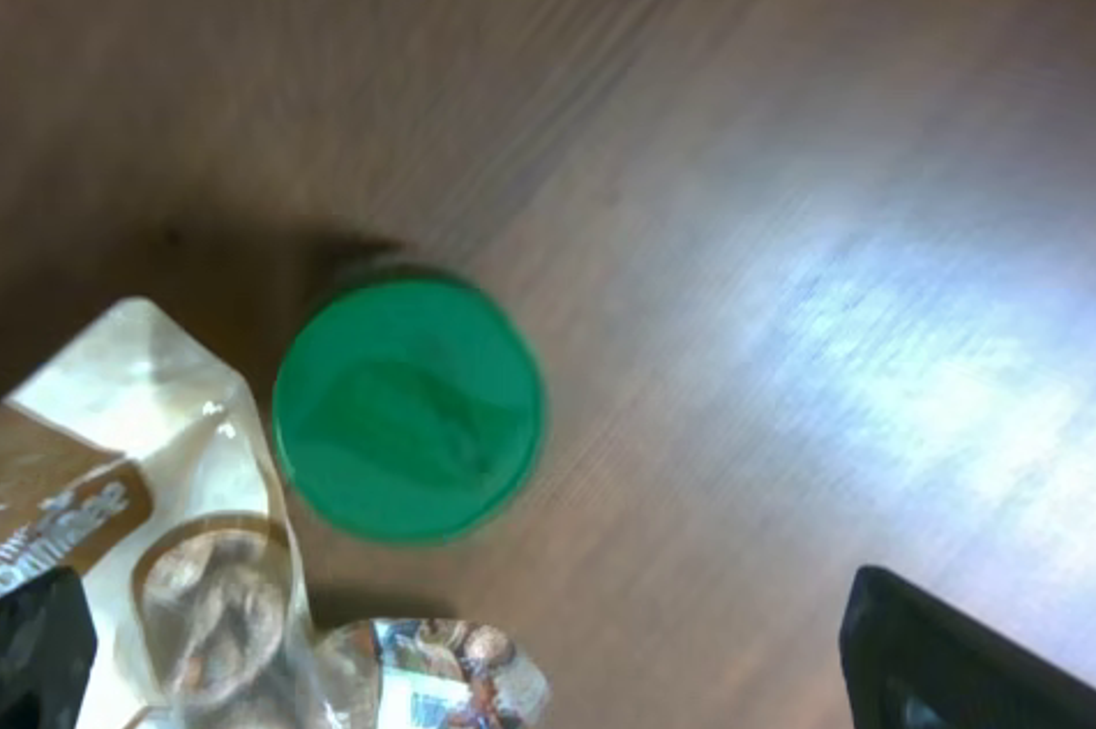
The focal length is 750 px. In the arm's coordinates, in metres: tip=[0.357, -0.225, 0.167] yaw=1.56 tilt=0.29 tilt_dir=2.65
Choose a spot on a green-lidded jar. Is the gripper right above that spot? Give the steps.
Green-lidded jar: pixel (411, 393)
Where the gripper would land: (425, 414)
Gap right in the picture ~ -0.003 m
Gap up in the picture ~ 0.006 m
Picture right, in the arm's axes = (cos(yaw), sin(yaw)) = (cos(1.56), sin(1.56)) = (0.011, 1.000)
Picture up, in the arm's axes = (-sin(yaw), cos(yaw)) = (-1.000, 0.011)
Move = gap right * picture right + gap up * picture up = -0.003 * (0.011, 1.000) + 0.006 * (-1.000, 0.011) = (-0.006, -0.003) m
New position = tip + move = (0.357, -0.225) + (-0.006, -0.003) = (0.351, -0.228) m
Length of the move = sqrt((-0.006)**2 + (-0.003)**2) = 0.007 m
Lined up (within 0.02 m)? 0.007 < 0.02, so yes
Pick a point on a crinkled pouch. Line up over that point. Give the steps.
Crinkled pouch: pixel (107, 481)
Where the gripper would land: (425, 414)
Gap right in the picture ~ -0.094 m
Gap up in the picture ~ -0.034 m
Picture right, in the arm's axes = (cos(yaw), sin(yaw)) = (cos(1.56), sin(1.56)) = (0.011, 1.000)
Picture up, in the arm's axes = (-sin(yaw), cos(yaw)) = (-1.000, 0.011)
Move = gap right * picture right + gap up * picture up = -0.094 * (0.011, 1.000) + (-0.034) * (-1.000, 0.011) = (0.033, -0.094) m
New position = tip + move = (0.357, -0.225) + (0.033, -0.094) = (0.390, -0.319) m
Length of the move = sqrt(0.033**2 + (-0.094)**2) = 0.100 m
Lined up before moving (within 0.02 m)? 0.100 >= 0.02, so no
